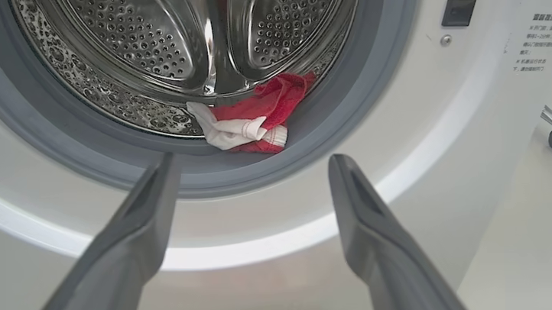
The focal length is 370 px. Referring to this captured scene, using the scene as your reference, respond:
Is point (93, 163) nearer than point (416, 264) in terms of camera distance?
No

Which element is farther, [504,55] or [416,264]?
[504,55]

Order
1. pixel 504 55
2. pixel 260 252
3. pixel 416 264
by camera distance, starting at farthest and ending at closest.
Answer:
pixel 260 252
pixel 504 55
pixel 416 264

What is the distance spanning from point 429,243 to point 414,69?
18.2 cm

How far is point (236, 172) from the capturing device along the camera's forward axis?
319 mm

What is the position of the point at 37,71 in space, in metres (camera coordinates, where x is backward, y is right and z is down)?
(-0.301, -0.201, -0.070)

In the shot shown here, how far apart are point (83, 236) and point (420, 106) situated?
0.31 m

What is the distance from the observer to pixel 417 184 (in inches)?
13.49

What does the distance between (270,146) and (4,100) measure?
0.672ft

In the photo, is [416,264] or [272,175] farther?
[272,175]

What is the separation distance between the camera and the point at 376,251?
8.0 centimetres

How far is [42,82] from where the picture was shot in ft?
0.99

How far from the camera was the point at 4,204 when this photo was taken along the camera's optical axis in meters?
0.30

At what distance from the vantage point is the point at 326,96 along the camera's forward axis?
1.102 ft

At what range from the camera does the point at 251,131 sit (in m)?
0.32

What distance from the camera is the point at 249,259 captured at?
0.36m

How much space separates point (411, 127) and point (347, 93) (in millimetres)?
63

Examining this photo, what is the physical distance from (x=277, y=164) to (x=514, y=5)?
20.9 cm

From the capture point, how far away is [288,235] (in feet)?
1.20

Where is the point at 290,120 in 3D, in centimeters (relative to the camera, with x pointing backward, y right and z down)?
(-35.4, 1.5, -3.3)

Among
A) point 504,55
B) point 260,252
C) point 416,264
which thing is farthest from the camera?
point 260,252

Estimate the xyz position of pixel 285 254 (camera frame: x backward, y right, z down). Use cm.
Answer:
(-36.2, 0.9, 9.4)

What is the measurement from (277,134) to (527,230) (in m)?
0.75
